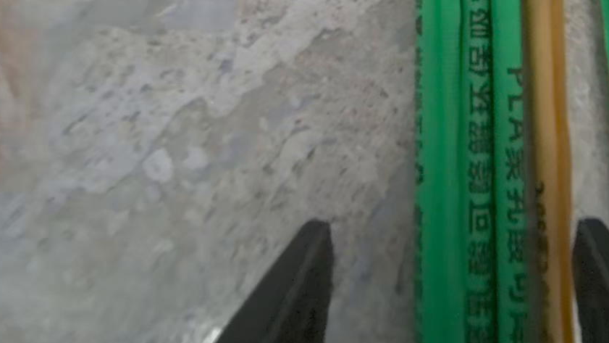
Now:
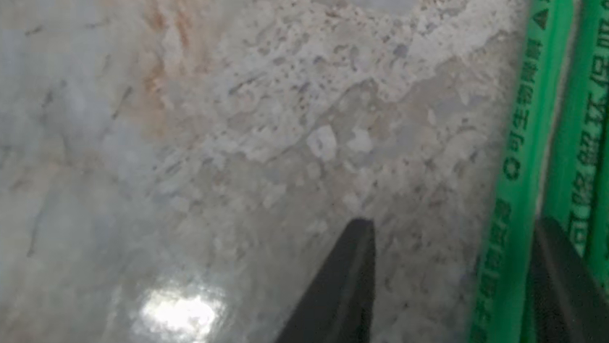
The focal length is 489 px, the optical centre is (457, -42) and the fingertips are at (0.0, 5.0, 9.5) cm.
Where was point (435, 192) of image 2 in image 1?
[275, 195]
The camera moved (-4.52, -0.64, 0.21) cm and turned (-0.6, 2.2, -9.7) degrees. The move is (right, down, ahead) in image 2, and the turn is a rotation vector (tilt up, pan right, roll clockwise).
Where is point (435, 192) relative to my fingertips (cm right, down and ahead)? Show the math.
Match in image 1: (275, 195)
Lens distortion: small
Without the rotation = (275, 195) rotated by (0.6, -2.2, 9.7) degrees = (217, 157)
Disparity in x = 217 - 435 = -218 px
Pixels from centre = 217 - 457 = -240 px
Depth = (focal length * move right - pixels from centre * move ahead) / disparity = (489 * (-4.52) - (-240) * 0.21) / (-218) = (-2210.28 - (-50.4)) / (-218) = -2159.88 / (-218) = 9.9 cm
Right of the camera: about -0.5 cm
Down from the camera: about 4.4 cm
Offset = (right, down, depth) - fingertips = (-0.5, 4.4, 9.9) - (0.0, 5.0, 9.5) = (-0.5, -0.6, 0.4) cm
Between the fingers? maybe
